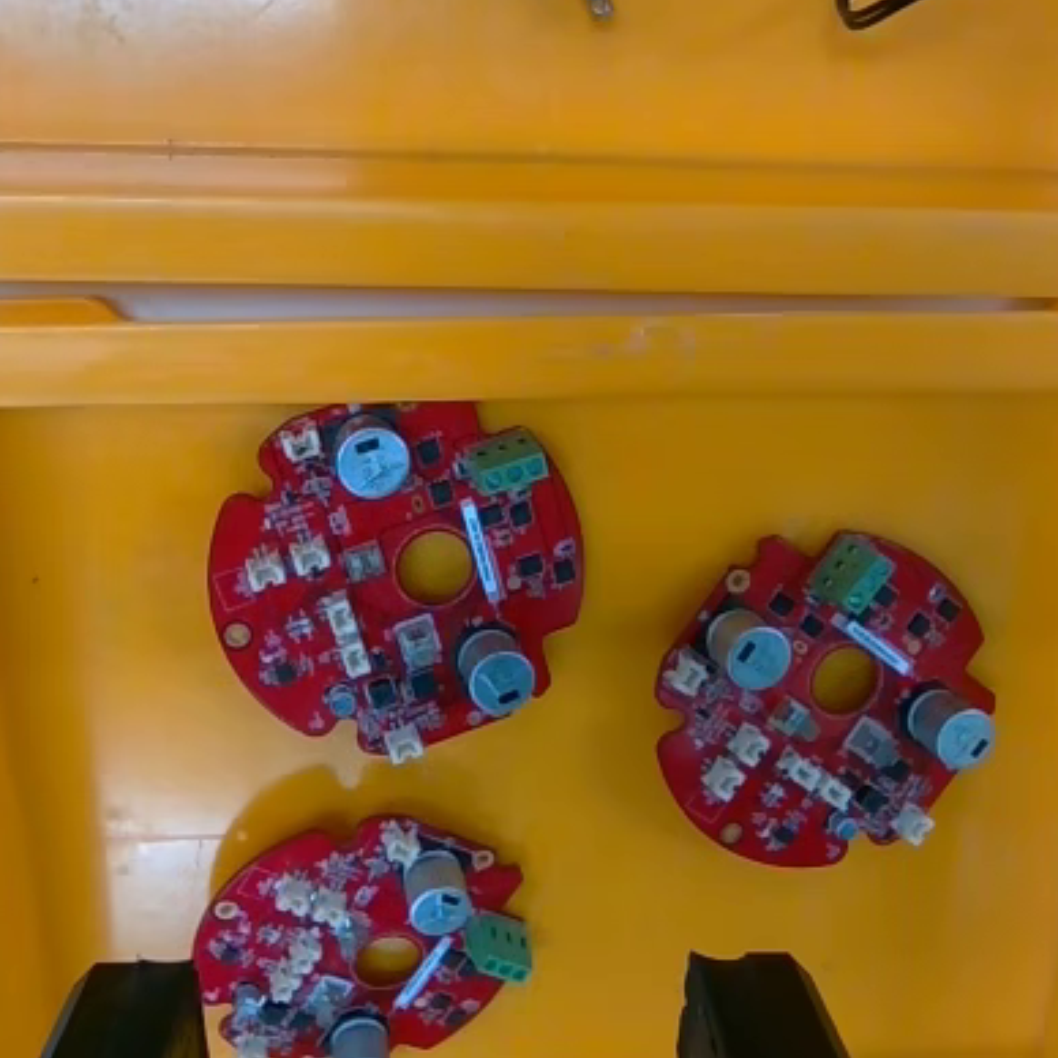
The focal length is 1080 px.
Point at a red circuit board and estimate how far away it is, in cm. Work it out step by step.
Pixel: (751, 794)
Edge pixels: (737, 850), (902, 549)
Size in pixels = √((902 - 737)² + (850 - 549)²) = 343 px
Actual size ≈ 9.0 cm
Distance from the camera = focal length × actual size / size in pixels = 1080 × 9.0 / 343 = 28.3 cm
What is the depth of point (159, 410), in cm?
25.1
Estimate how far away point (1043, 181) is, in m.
0.244
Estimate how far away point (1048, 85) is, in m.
0.239
